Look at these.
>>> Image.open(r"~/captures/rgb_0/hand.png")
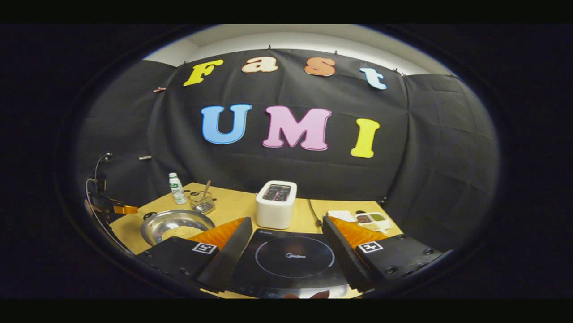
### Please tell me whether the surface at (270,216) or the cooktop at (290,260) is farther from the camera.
The surface at (270,216).

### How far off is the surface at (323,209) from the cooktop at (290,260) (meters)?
Around 0.367m.

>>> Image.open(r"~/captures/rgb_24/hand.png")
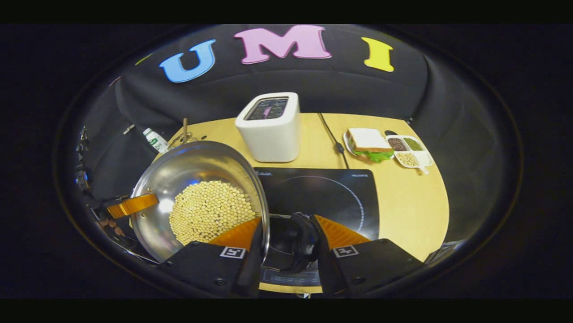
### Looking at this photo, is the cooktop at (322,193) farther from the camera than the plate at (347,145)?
No.

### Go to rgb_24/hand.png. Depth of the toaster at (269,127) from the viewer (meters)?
Around 0.229m.

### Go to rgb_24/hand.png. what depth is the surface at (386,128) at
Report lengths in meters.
Around 0.391m.

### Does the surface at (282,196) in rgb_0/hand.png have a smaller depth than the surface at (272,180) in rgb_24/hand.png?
No.

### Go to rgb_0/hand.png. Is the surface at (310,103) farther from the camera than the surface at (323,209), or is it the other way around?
The surface at (310,103).

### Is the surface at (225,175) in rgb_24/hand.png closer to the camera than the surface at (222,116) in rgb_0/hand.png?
Yes.

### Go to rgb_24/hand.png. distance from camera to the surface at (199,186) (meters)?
Around 0.202m.

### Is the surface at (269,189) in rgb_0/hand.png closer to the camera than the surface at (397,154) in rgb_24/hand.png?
No.

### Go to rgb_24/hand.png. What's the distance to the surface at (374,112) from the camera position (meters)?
Around 0.528m.

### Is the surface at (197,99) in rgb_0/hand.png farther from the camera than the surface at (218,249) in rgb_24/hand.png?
Yes.

